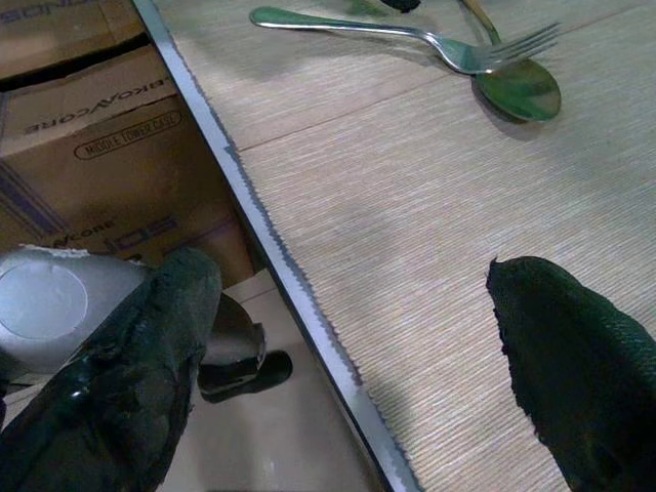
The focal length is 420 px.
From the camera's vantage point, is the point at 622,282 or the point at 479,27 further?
the point at 479,27

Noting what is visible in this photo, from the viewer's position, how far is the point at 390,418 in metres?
0.145

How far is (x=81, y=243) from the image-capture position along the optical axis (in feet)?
1.942

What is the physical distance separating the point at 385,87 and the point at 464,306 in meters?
0.135

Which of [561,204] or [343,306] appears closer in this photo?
[343,306]

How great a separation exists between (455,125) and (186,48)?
0.557 feet

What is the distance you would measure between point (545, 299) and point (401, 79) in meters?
0.193

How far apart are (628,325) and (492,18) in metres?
0.264

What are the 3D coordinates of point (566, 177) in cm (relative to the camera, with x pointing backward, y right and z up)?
(-20.1, 11.6, 3.2)

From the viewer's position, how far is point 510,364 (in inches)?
3.58

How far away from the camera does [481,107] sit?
226 millimetres

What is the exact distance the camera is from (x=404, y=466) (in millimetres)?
138

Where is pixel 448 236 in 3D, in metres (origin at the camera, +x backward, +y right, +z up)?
(-0.184, 0.053, 0.003)

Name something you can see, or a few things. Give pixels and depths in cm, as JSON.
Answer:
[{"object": "cardboard box", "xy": [93, 154], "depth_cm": 49.3}]

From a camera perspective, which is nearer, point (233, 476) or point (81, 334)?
point (81, 334)

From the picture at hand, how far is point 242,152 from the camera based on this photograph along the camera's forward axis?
0.210 metres

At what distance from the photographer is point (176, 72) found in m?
0.241

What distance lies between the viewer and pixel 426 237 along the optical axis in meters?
0.184
